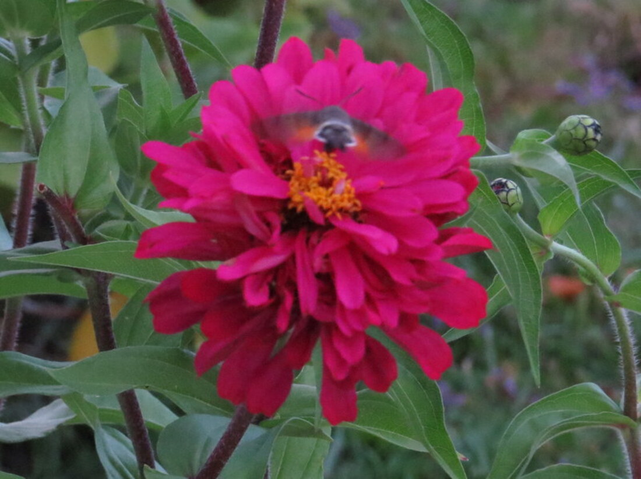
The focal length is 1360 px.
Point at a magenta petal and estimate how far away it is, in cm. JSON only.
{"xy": [179, 242], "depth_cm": 37.2}
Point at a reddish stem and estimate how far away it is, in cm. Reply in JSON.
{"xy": [102, 321], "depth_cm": 46.7}
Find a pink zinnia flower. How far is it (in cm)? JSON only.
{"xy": [319, 224], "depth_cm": 37.9}
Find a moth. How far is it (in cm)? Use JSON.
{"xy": [333, 132], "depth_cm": 37.1}
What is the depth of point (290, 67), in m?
0.393
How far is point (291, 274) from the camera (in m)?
0.364
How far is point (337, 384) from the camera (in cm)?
37.5
